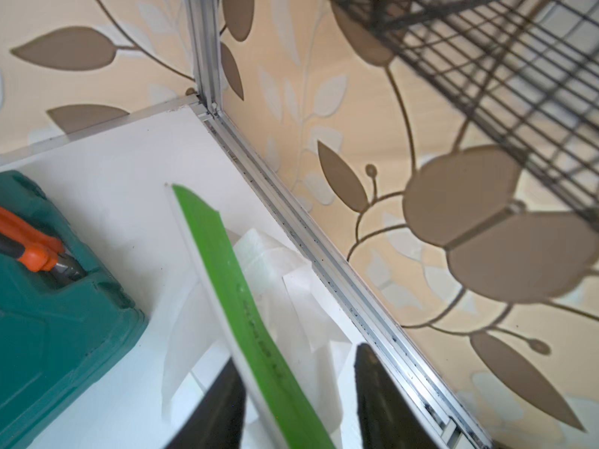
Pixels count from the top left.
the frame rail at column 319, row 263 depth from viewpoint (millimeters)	419
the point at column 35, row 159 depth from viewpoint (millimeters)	368
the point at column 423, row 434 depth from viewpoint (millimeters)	61
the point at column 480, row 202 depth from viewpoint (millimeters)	215
